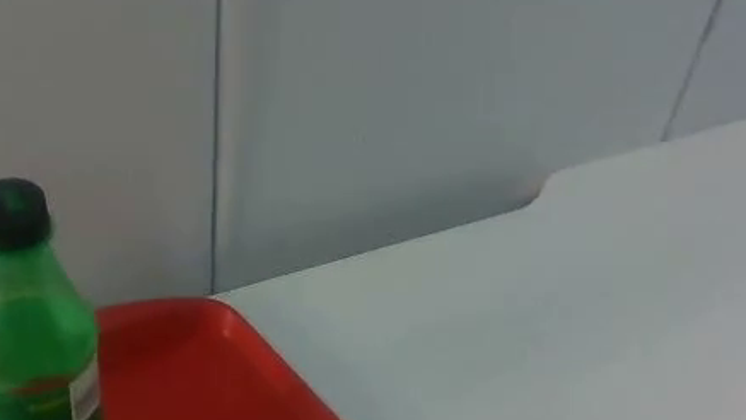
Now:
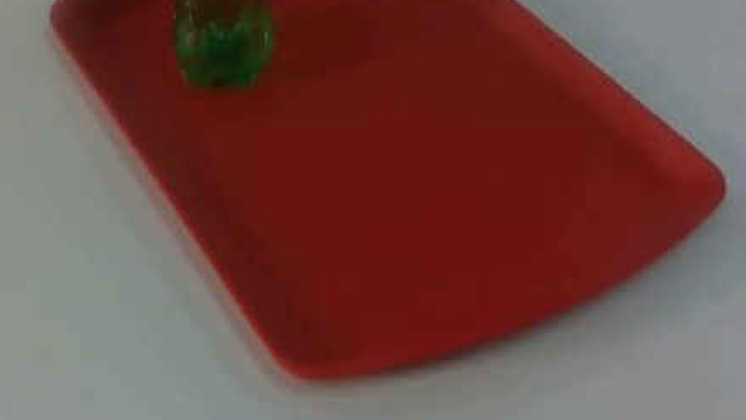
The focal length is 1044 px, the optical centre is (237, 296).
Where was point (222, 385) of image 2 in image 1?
out of view
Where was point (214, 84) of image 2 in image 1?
out of view
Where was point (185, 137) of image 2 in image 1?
out of view
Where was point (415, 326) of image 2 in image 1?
out of view
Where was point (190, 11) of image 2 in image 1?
out of view
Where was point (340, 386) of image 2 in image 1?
out of view
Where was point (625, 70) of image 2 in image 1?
out of view
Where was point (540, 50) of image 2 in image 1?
out of view
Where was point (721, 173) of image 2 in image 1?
out of view
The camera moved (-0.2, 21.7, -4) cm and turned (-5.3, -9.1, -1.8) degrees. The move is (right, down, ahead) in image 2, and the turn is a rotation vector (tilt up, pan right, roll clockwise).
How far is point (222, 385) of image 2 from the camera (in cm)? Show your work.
Match in image 1: out of view, so can't triangulate
Depth by eye ≈ 49.0 cm
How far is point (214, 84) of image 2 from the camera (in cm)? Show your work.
Match in image 1: out of view, so can't triangulate
Depth by eye ≈ 62.3 cm
